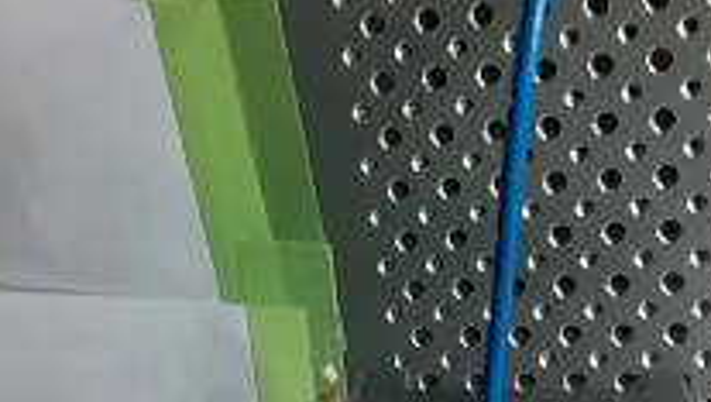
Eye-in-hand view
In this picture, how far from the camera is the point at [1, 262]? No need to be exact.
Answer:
48 cm.
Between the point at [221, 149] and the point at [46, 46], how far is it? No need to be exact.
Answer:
8 cm.
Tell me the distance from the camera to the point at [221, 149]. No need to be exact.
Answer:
41 cm.
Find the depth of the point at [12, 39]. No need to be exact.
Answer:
43 cm.
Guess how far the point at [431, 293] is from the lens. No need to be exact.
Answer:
40 cm.
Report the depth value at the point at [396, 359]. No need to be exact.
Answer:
42 cm.
